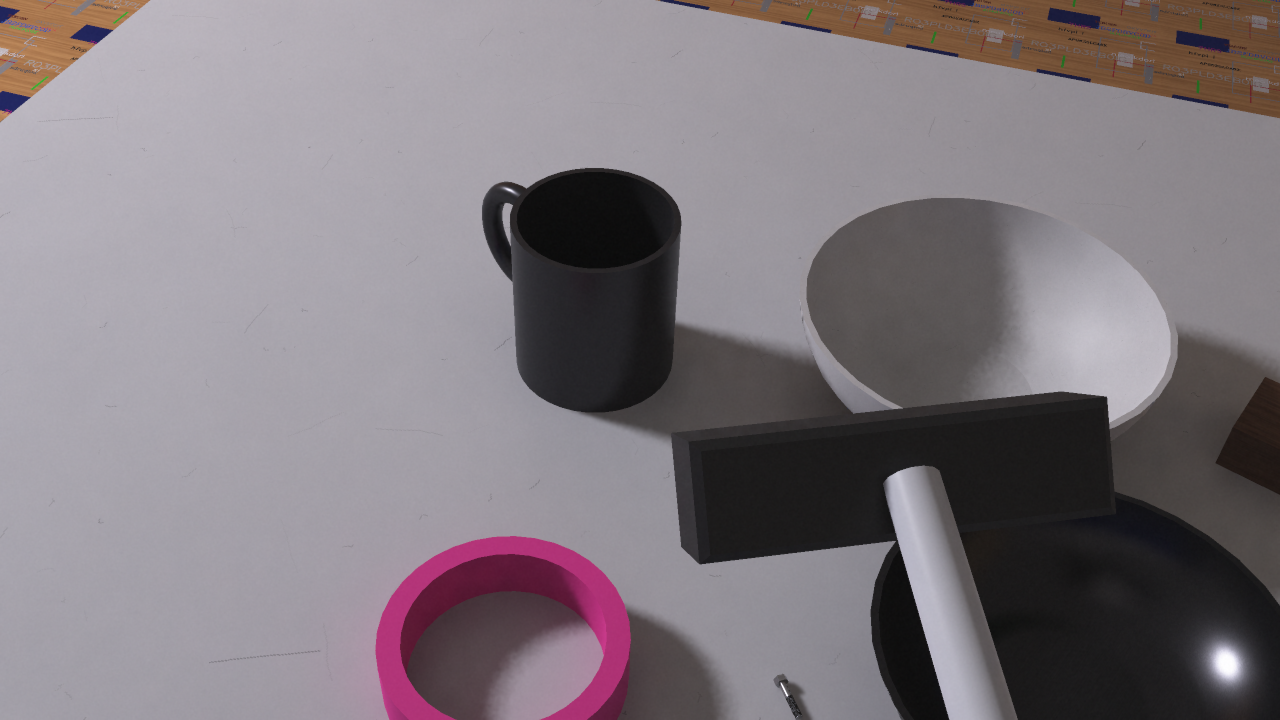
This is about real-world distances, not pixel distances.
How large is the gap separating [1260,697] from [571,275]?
0.307m

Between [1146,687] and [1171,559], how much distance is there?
5.1cm

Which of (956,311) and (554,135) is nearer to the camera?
(956,311)

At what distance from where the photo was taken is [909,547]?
0.261 meters

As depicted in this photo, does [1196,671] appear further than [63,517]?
No

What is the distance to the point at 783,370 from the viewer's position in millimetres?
633

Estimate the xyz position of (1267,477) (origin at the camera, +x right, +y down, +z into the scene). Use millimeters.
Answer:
(276, 52, 584)

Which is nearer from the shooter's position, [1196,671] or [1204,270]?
[1196,671]

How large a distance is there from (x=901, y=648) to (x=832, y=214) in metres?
0.293

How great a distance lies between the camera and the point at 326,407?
60.7 centimetres

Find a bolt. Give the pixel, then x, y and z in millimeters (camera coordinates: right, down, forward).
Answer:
(788,695), at (56, 126, 500)

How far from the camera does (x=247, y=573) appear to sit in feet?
1.767

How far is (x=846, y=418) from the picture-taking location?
0.284 m

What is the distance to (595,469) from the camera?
584 mm

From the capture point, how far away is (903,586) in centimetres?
50.9

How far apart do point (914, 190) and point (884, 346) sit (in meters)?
0.139

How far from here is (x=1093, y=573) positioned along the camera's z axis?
20.97 inches

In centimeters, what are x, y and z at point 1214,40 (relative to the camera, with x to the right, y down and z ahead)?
(105.7, -58.8, 244.7)
